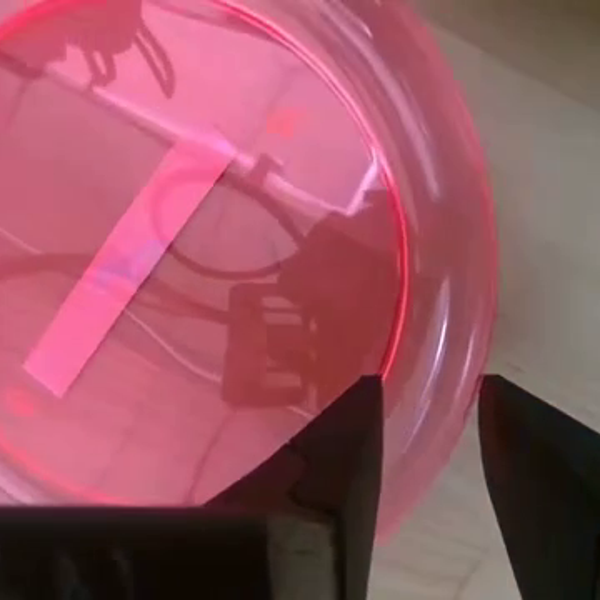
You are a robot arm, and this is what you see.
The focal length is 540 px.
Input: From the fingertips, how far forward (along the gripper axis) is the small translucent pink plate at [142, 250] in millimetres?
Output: 18 millimetres
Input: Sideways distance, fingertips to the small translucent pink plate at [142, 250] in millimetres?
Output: left by 62 millimetres
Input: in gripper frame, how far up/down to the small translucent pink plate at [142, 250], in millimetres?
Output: up by 25 millimetres
